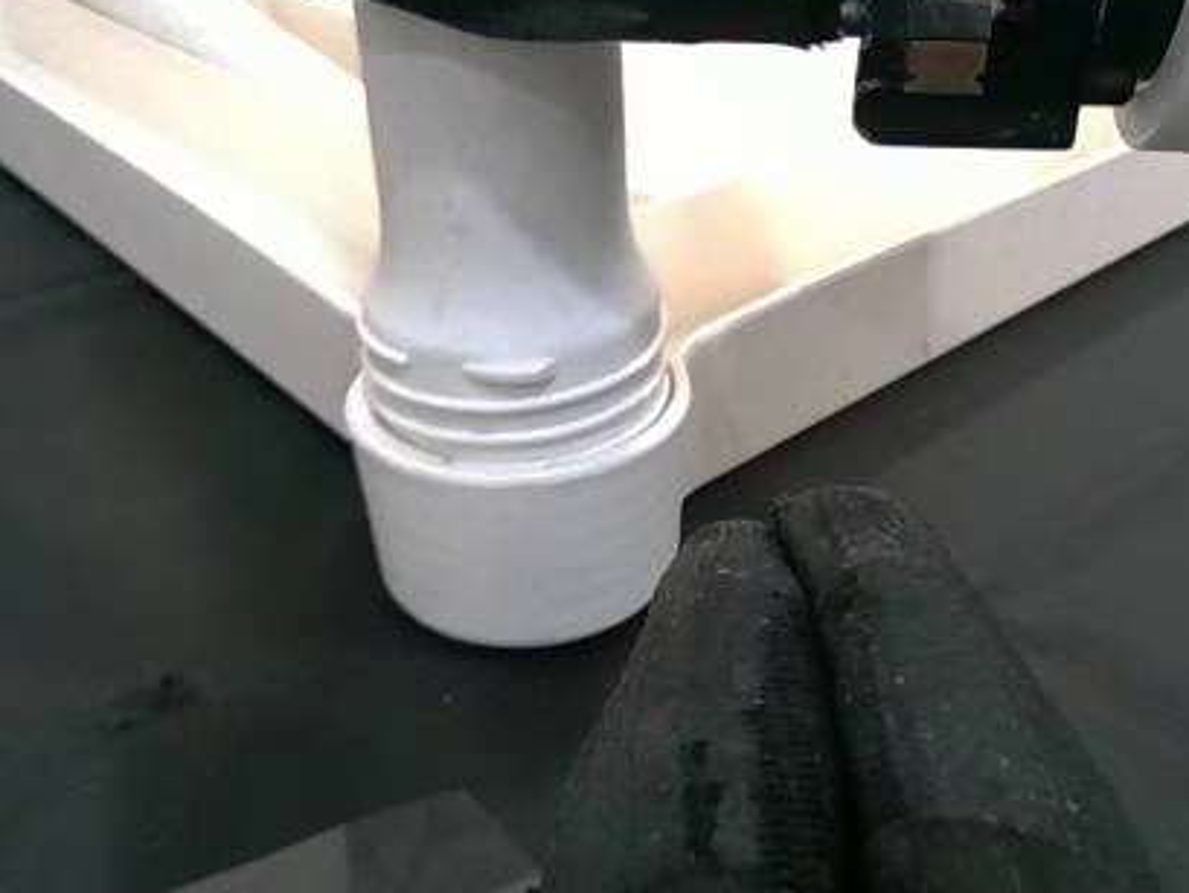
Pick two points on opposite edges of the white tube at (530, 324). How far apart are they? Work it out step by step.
Actual span ≈ 4.6 cm
Endpoints: (361, 324), (661, 324)
Span in the image = 661 − 361 = 300 px
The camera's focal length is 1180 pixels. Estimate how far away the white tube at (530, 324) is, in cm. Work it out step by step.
Depth = focal length × actual span ÷ span in the image = 1180 × 4.6 ÷ 300 = 18.1 cm
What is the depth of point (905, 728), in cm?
6.5
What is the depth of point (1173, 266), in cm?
33.9
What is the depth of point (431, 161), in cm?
16.4
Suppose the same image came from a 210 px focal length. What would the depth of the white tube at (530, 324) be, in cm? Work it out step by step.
Depth = focal length × actual span ÷ span in the image = 210 × 4.6 ÷ 300 = 3.2 cm
